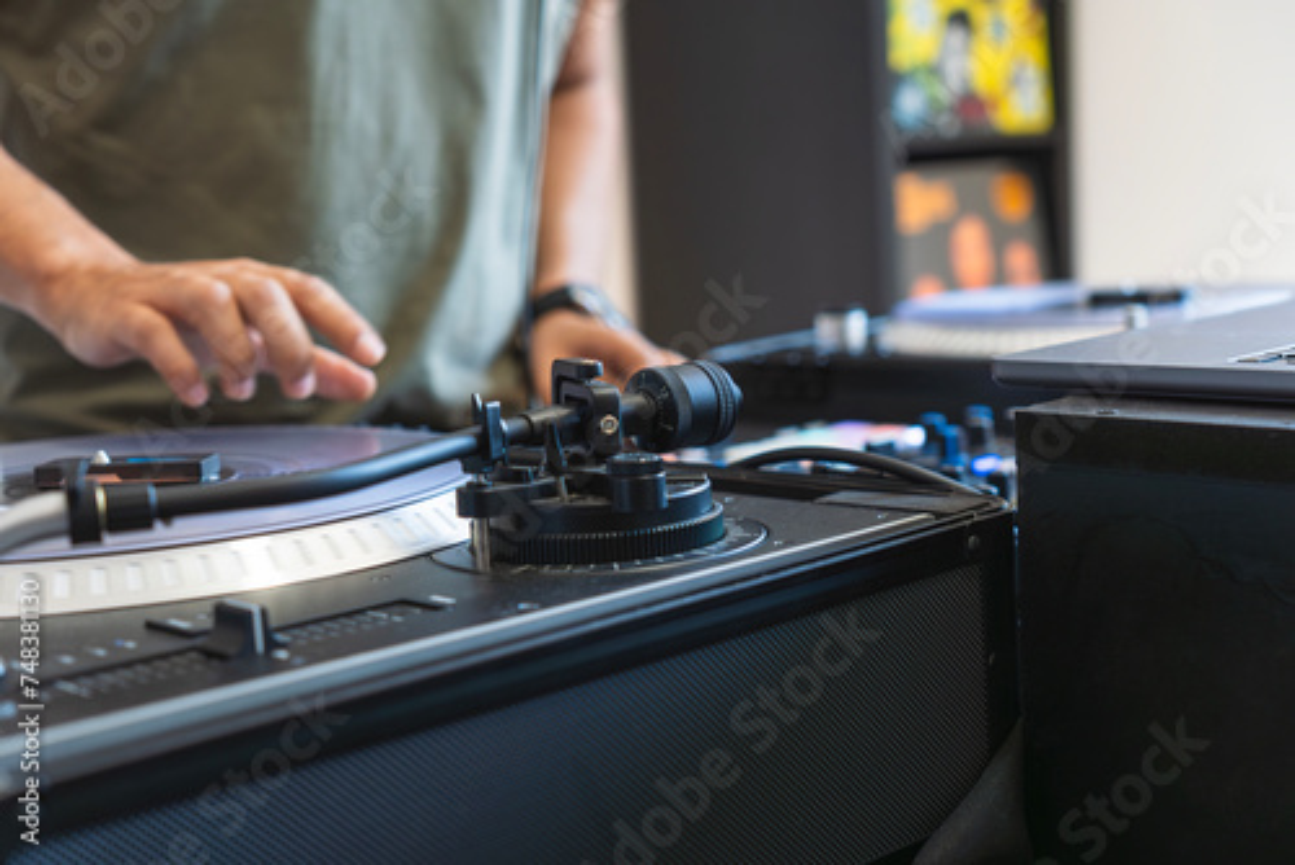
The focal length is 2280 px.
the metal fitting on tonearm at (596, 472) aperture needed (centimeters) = 8.5
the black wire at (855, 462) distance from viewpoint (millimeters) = 758
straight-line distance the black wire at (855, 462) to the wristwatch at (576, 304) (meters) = 0.371
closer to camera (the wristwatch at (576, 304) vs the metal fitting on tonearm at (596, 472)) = metal fitting on tonearm
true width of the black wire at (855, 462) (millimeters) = 5
